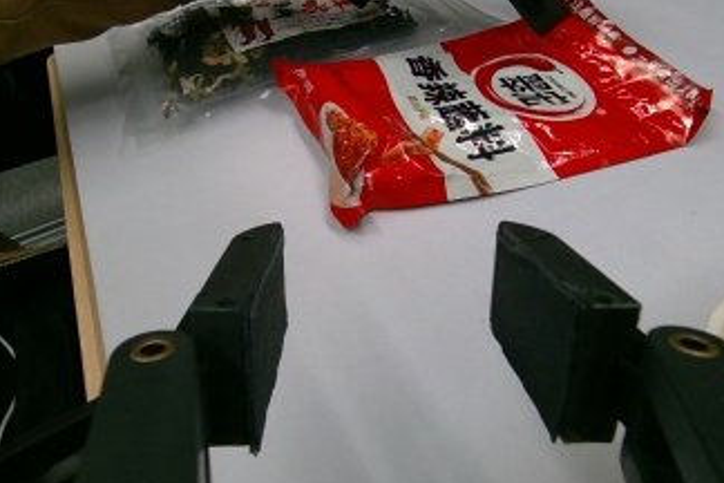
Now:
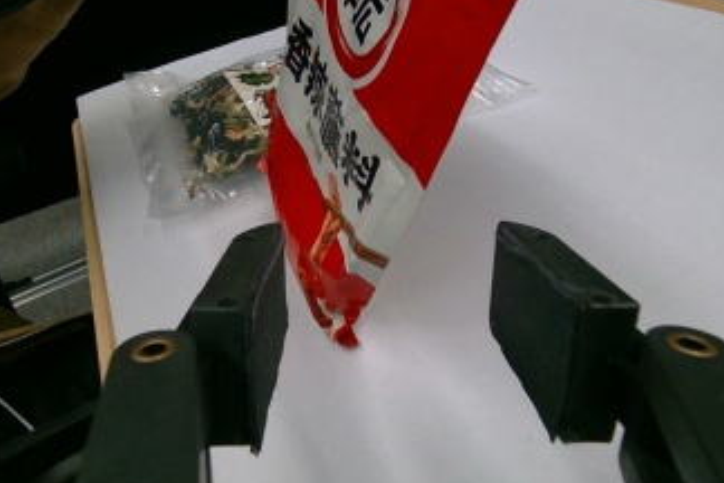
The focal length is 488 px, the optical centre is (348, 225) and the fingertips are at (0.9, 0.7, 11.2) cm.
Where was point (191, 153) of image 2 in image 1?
[167, 78]
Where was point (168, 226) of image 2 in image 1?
[143, 144]
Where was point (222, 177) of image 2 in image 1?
[197, 99]
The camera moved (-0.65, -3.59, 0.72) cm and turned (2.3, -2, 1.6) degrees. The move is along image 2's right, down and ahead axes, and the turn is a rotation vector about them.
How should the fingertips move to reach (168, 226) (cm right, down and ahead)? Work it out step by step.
Match in image 1: (143, 144)
Lens distortion: small
Without the rotation = (143, 144) rotated by (-2.3, 2, -1.6) degrees = (162, 170)
Parallax in y = 170 - 226 = -56 px
Pixels from centre = 170 - 225 = -55 px
Depth = (focal length · move down - pixels from centre · move ahead) / parallax = (488 · (-3.59) - (-55) · 0.72) / (-56) = (-1751.92 - (-39.6)) / (-56) = -1712.32 / (-56) = 30.6 cm
Right of the camera = (x - centre x) · depth / focal length = (168 - 348) · 30.6 / 488 = -11.3 cm
Down from the camera = (y - centre y) · depth / focal length = (226 - 225) · 30.6 / 488 = 0.1 cm
Offset = (right, down, depth) - fingertips = (-11.3, 0.1, 30.6) - (0.9, 0.7, 11.2) = (-12.2, -0.6, 19.4) cm
Between the fingers? no
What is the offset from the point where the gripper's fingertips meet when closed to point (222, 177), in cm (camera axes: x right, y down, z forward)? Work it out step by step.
Match in image 1: (197, 99)
Lens distortion: small
Without the rotation = (197, 99) rotated by (-2.3, 2, -1.6) degrees = (214, 125)
Parallax in y = 125 - 177 = -52 px
Pixels from centre = 125 - 225 = -100 px
Depth = (focal length · move down - pixels from centre · move ahead) / parallax = (488 · (-3.59) - (-100) · 0.72) / (-52) = (-1751.92 - (-72)) / (-52) = -1679.92 / (-52) = 32.3 cm
Right of the camera = (x - centre x) · depth / focal length = (222 - 348) · 32.3 / 488 = -8.3 cm
Down from the camera = (y - centre y) · depth / focal length = (177 - 225) · 32.3 / 488 = -3.2 cm
Offset = (right, down, depth) - fingertips = (-8.3, -3.2, 32.3) - (0.9, 0.7, 11.2) = (-9.2, -3.9, 21.1) cm
Between the fingers? no
